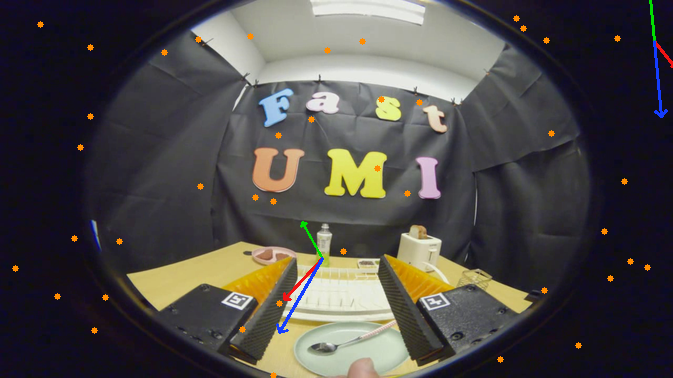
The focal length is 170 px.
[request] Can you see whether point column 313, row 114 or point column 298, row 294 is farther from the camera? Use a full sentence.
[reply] Looking at point column 313, row 114 and point column 298, row 294, the one further back is point column 313, row 114.
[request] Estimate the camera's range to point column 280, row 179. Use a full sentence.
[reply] Looking through the camera, point column 280, row 179 is about 87.4 cm away.
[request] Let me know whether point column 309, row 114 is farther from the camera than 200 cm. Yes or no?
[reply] no
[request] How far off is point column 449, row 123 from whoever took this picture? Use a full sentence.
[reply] Along the camera's viewing axis, point column 449, row 123 is 92.2 cm out.
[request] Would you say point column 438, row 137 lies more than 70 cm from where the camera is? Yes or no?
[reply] yes
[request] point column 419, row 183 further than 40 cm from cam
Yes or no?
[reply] yes
